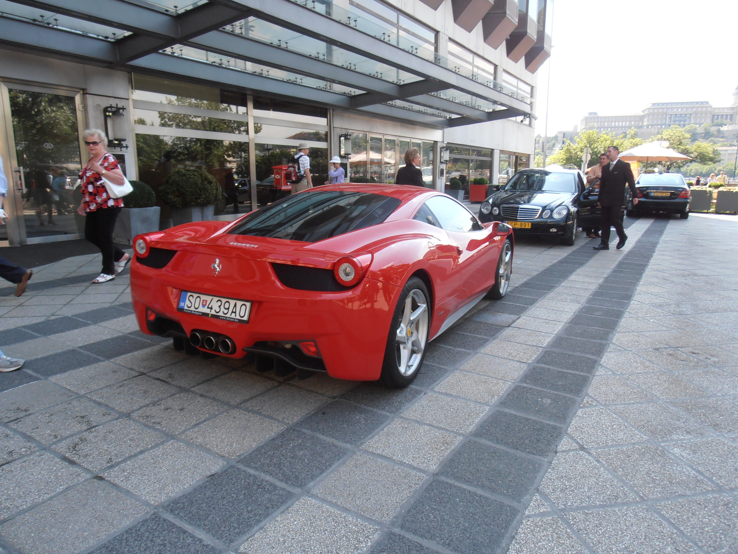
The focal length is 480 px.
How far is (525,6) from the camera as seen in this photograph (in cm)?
2588

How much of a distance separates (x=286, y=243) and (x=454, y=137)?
21.6 m

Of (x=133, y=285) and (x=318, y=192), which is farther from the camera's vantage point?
(x=318, y=192)

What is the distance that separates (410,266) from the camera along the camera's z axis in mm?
2898

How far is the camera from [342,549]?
1.70 metres

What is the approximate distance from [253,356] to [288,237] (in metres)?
0.75

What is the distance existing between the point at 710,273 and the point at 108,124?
10.9 meters

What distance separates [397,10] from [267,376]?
17.5 m

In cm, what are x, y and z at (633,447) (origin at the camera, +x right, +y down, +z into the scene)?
(134, 86, 242)

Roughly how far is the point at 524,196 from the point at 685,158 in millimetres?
17989

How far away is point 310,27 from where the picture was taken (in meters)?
8.90

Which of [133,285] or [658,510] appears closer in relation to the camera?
[658,510]

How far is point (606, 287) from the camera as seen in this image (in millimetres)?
6121

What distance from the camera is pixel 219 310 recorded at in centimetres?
263

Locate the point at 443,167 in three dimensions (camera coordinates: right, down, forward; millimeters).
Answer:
(3451, -5022, 22047)

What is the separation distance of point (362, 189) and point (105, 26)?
7.04m

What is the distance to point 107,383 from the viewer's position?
300cm

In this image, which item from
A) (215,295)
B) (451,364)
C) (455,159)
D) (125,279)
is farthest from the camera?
(455,159)

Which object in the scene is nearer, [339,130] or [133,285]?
[133,285]

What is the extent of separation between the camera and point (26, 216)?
27.2 ft

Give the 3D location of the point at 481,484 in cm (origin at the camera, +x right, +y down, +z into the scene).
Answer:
(49, 91, 209)

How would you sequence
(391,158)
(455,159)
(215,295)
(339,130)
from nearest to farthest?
(215,295)
(339,130)
(391,158)
(455,159)

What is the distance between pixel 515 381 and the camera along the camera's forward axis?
3197 mm
